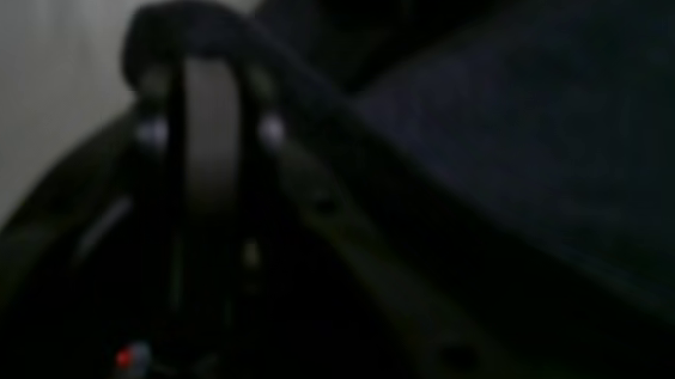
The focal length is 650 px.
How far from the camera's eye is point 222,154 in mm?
103

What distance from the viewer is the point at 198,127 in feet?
0.336

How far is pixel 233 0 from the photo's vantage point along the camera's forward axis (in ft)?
0.717

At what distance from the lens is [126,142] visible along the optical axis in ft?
0.305

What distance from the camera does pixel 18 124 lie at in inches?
7.48

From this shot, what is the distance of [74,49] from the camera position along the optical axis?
19.8cm

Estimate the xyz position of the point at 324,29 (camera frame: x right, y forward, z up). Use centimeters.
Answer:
(-0.5, 22.1, 5.4)

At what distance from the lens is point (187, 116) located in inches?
4.06

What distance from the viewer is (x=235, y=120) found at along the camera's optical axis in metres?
0.105

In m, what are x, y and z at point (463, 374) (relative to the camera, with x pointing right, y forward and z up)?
(0.011, 0.065, -0.017)

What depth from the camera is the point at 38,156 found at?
0.630ft
